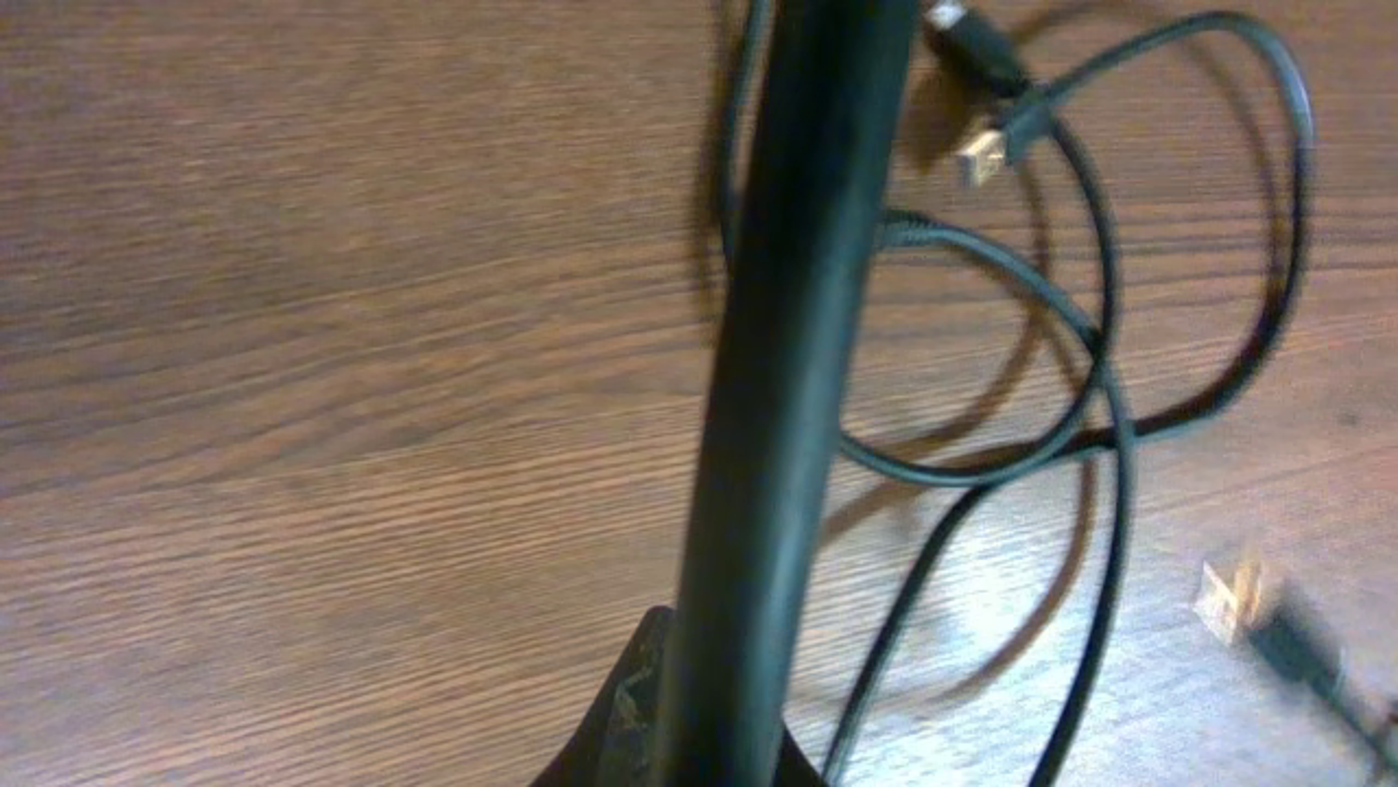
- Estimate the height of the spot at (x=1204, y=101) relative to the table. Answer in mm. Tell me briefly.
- Relative to the table, the height of the spot at (x=1204, y=101) is 0 mm.
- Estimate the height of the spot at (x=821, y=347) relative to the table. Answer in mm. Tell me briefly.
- Relative to the table, the height of the spot at (x=821, y=347) is 139 mm.
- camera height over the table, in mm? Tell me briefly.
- The lens's height over the table is 183 mm.
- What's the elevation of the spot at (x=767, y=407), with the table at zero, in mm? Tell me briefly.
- Relative to the table, the height of the spot at (x=767, y=407) is 137 mm.
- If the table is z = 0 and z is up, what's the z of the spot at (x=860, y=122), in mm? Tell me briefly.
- The spot at (x=860, y=122) is 142 mm above the table.
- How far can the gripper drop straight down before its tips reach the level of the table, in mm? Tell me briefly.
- The tool tip's height over the table is 91 mm.
